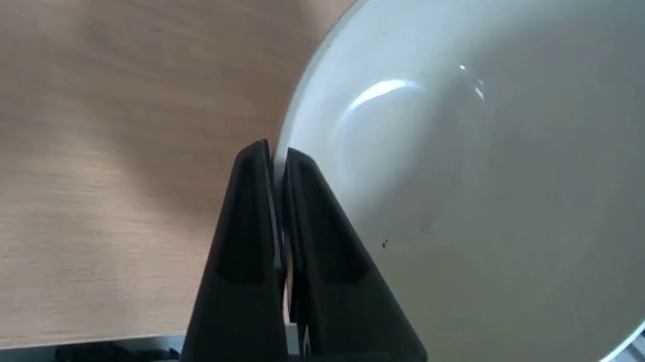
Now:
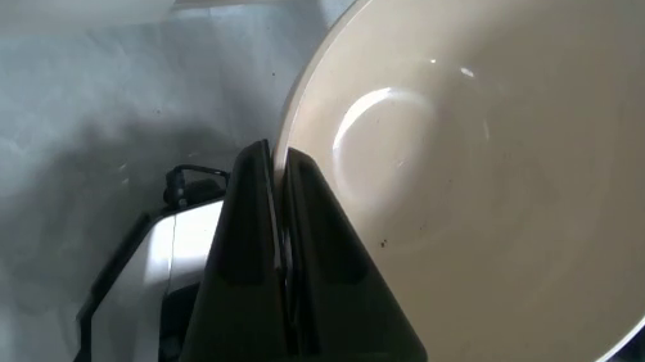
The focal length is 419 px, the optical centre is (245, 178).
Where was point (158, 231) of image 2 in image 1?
out of view
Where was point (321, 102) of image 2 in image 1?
moved
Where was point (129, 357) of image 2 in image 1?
out of view
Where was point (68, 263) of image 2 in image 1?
out of view
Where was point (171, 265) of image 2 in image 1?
out of view
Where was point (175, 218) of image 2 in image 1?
out of view
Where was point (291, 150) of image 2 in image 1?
on the gripper
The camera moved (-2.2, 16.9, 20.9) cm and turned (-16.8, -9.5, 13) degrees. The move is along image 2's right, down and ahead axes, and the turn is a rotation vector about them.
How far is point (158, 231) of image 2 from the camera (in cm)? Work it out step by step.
Match in image 1: out of view, so can't triangulate
Estimated depth ~ 52.2 cm
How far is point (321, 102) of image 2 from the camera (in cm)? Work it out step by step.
Match in image 1: it moved, so can't triangulate
Estimated depth ~ 13.8 cm
